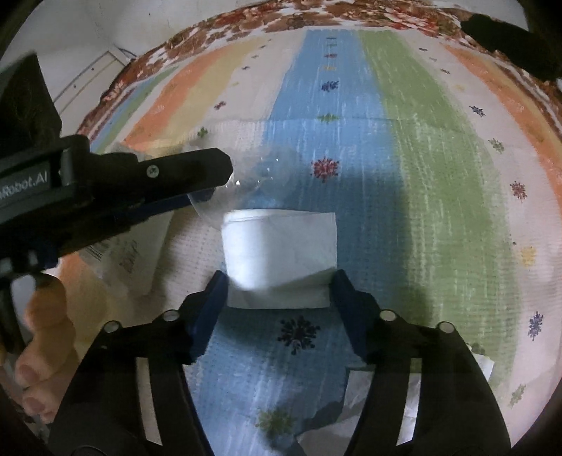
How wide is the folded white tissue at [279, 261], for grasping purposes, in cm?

Approx. 6.2 cm

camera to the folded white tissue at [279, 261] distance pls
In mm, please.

Approx. 114 mm

